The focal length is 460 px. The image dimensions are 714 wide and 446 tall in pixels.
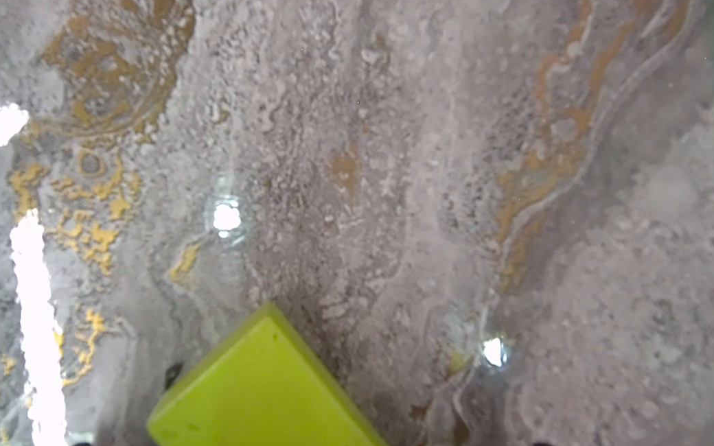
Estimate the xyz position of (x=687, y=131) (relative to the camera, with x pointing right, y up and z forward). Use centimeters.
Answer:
(7.4, 2.0, 11.4)

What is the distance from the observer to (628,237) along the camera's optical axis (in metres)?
0.113

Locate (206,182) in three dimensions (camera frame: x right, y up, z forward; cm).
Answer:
(-3.2, 0.8, 9.5)

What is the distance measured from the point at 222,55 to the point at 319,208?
0.037 metres

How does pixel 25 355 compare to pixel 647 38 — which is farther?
pixel 647 38

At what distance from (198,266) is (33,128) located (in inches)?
1.70

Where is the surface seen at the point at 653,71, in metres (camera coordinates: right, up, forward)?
(0.066, 0.032, 0.112)

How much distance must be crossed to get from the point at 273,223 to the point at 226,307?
0.020 m

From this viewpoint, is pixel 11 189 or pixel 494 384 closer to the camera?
pixel 11 189

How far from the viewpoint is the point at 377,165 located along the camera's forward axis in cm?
10.2

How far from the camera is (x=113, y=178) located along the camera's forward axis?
9.2 cm

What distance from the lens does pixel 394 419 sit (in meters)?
0.105

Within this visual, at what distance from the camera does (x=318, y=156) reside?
9.9 centimetres

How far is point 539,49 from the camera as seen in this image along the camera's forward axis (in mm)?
107

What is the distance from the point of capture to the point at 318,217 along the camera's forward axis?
100mm

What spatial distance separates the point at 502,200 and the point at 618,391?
0.049m

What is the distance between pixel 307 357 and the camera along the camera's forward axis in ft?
0.294

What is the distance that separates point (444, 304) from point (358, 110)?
4.4 cm

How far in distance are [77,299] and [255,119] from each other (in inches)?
2.03

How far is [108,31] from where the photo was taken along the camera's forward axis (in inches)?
3.55
